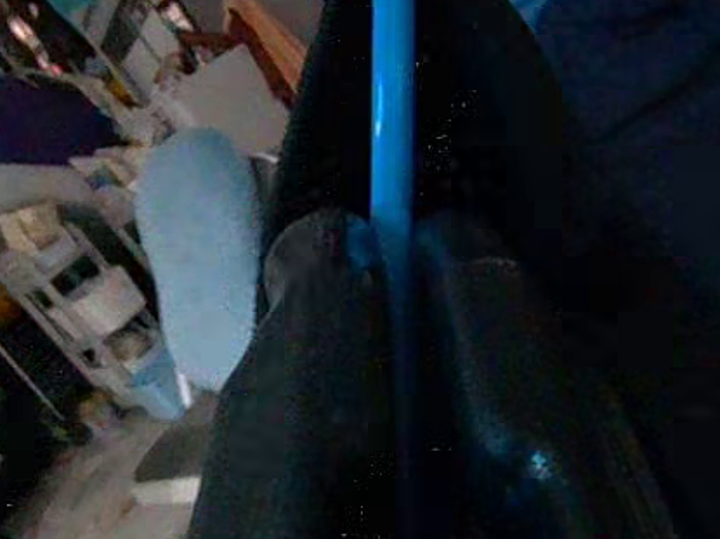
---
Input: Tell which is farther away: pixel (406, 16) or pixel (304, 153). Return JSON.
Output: {"value": "pixel (304, 153)"}
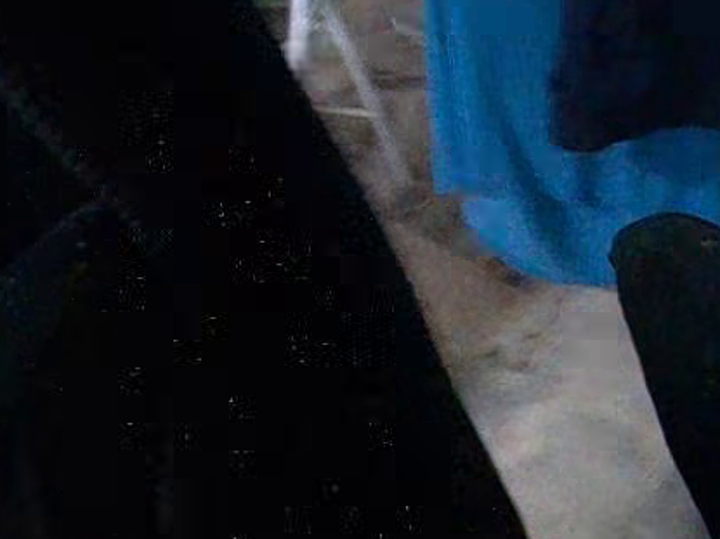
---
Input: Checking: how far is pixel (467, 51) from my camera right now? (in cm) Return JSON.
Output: {"value_cm": 72.4}
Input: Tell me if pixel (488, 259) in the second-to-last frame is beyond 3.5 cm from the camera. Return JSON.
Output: {"value": true}
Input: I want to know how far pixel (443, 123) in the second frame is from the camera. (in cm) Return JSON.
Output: {"value_cm": 77.6}
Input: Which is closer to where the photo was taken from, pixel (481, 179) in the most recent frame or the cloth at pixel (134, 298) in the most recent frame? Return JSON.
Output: {"value": "cloth at pixel (134, 298) in the most recent frame"}
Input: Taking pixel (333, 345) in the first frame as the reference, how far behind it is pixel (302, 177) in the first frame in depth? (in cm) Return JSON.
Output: {"value_cm": 5.4}
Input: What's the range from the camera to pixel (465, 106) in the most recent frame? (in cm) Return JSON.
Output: {"value_cm": 75.4}
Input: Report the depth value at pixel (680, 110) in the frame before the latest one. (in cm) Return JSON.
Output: {"value_cm": 62.8}
